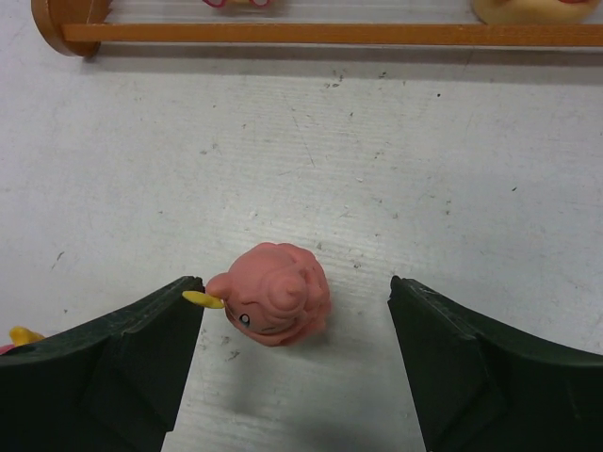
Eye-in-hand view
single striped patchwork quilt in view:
No
